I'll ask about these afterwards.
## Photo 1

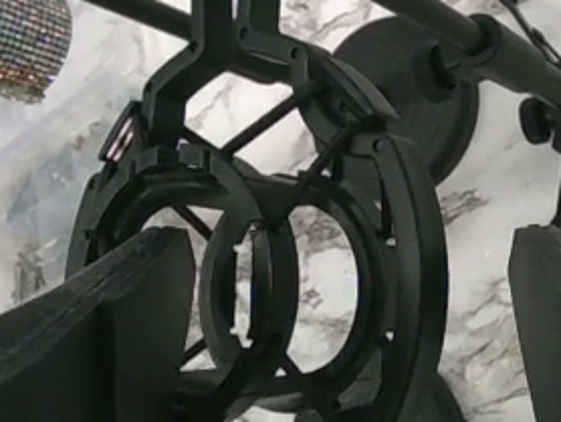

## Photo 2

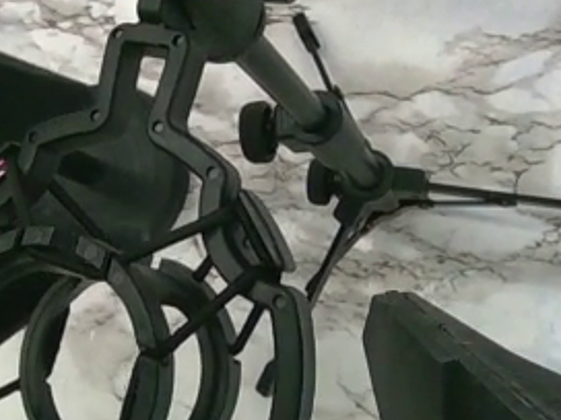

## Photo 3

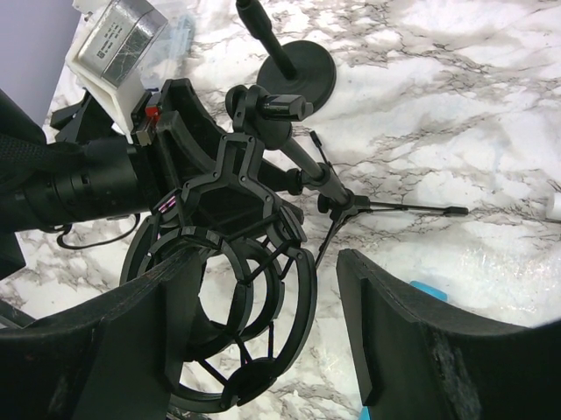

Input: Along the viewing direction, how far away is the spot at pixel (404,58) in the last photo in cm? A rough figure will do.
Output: 41cm
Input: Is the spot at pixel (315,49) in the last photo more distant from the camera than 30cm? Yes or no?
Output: yes
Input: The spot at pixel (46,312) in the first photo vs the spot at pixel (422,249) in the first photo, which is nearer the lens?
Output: the spot at pixel (46,312) in the first photo
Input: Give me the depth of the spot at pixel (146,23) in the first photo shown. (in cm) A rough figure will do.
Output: 32cm
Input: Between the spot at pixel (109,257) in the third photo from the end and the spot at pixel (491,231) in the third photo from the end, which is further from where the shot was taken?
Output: the spot at pixel (491,231) in the third photo from the end
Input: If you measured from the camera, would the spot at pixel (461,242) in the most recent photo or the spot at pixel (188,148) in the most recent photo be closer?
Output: the spot at pixel (188,148) in the most recent photo
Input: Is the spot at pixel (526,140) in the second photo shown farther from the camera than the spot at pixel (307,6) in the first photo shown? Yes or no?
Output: no
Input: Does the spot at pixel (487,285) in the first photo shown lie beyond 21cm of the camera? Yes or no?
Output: yes
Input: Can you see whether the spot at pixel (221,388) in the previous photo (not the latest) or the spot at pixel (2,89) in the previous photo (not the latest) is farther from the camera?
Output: the spot at pixel (2,89) in the previous photo (not the latest)
